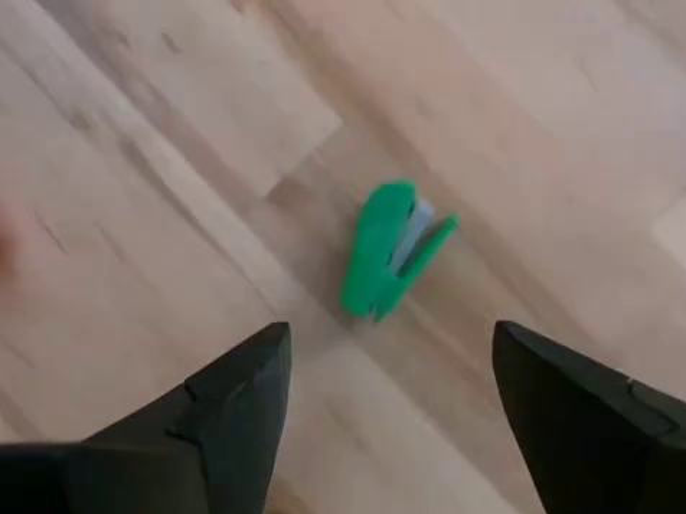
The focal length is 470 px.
the green stapler at pixel (392, 269) relative offset (hand frame) ... left by 0.0 centimetres, up by 0.8 centimetres and forward by 2.3 centimetres
